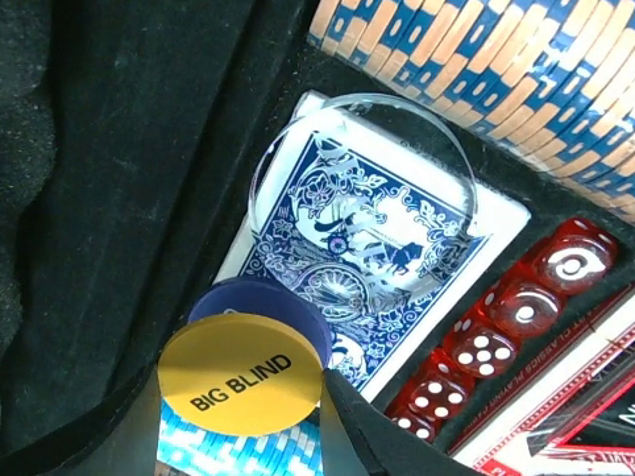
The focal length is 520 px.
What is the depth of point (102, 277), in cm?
13.1
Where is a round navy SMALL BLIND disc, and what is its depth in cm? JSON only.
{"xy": [249, 296], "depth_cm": 15.2}
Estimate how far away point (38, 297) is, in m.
0.141
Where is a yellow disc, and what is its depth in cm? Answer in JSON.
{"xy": [240, 375], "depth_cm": 14.6}
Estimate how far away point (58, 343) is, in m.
0.148
